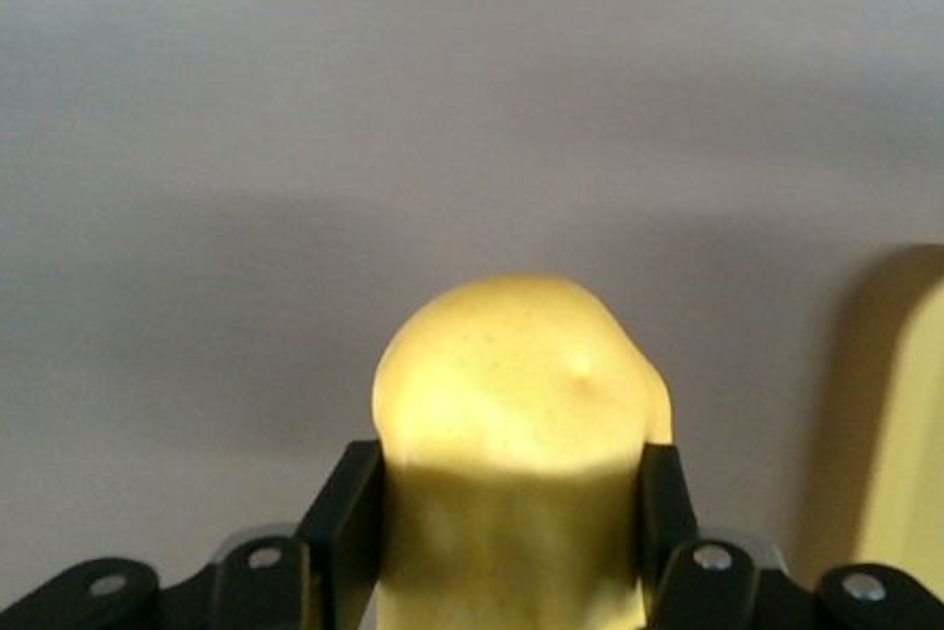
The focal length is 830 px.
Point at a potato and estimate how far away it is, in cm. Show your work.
Location: (517, 402)
Endpoints: (387, 493), (635, 493)
Size in the image = 635 - 387 = 248 px
Real size ≈ 4.3 cm
Depth = focal length · real size / size in the image = 830 · 4.3 / 248 = 14.4 cm
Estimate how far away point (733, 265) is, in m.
0.287
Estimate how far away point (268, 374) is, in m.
0.285
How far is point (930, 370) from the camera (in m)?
0.299
